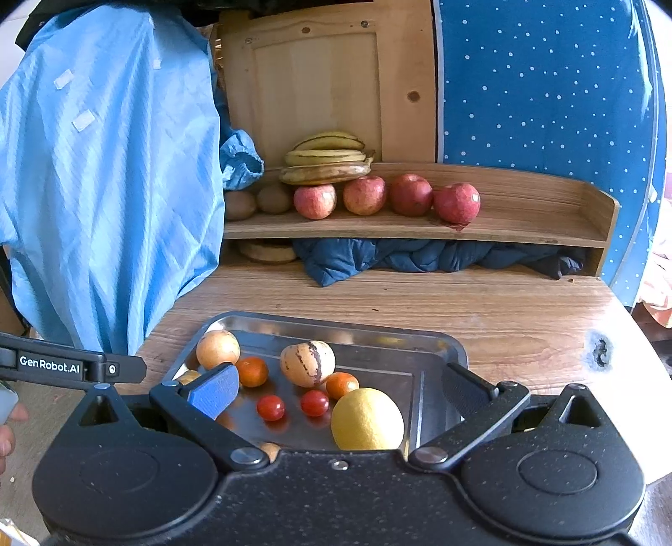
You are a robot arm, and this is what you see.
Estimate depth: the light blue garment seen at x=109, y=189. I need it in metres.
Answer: 0.309 m from the camera.
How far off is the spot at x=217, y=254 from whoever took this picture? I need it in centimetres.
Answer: Its depth is about 46.9 cm.
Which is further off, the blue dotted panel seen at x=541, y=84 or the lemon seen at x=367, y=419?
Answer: Farther: the blue dotted panel
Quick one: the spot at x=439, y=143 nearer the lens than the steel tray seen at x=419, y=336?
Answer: no
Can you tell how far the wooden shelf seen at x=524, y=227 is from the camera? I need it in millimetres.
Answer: 420 mm or so.
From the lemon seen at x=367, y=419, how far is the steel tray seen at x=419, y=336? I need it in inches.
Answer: I'd say 5.6 in.
